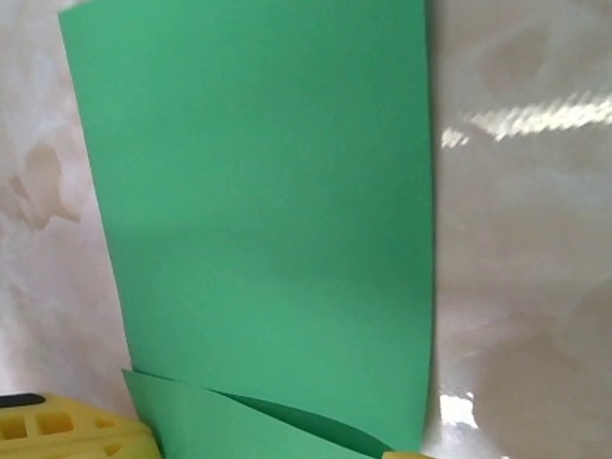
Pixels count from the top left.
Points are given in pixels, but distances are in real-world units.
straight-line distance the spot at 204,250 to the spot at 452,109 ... 3 inches
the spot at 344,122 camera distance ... 4 inches
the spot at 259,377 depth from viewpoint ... 5 inches
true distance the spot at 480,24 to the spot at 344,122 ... 1 inch
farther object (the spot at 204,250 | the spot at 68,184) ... the spot at 68,184
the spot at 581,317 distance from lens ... 3 inches
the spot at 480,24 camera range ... 3 inches
